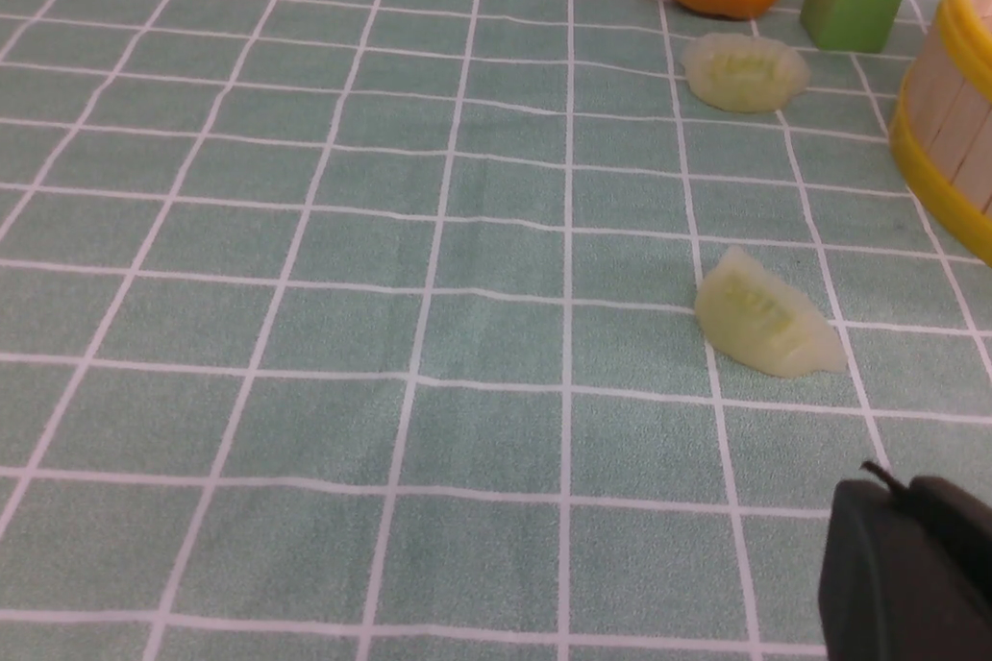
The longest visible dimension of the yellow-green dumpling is 5.2 cm.
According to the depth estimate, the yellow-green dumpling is 29.3 cm from the camera.
